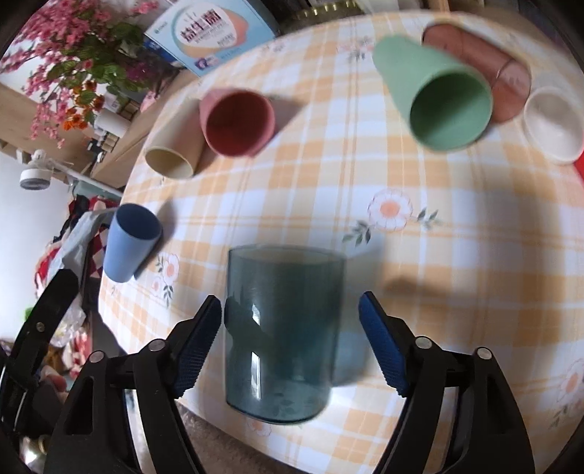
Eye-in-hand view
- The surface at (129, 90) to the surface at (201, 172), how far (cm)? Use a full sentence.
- The segment joining the surface at (129, 90) and the surface at (201, 172) has a length of 85.3 centimetres.
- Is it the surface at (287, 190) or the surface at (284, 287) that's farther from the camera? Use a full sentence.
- Given the surface at (287, 190) and the surface at (284, 287), the farther one from the lens is the surface at (287, 190).
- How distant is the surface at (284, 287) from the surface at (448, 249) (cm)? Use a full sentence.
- Measured in 3D, the distance from the surface at (448, 249) to the surface at (284, 287) is 10.8 centimetres.
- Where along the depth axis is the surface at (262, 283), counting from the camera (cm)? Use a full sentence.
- The surface at (262, 283) appears at a camera distance of 9.8 centimetres.
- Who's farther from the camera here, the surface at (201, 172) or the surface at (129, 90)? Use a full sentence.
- Checking the surface at (201, 172) against the surface at (129, 90), the farther from the camera turns out to be the surface at (129, 90).
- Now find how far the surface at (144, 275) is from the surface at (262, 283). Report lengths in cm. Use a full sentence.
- A straight line from the surface at (262, 283) to the surface at (144, 275) would be 26.7 centimetres long.
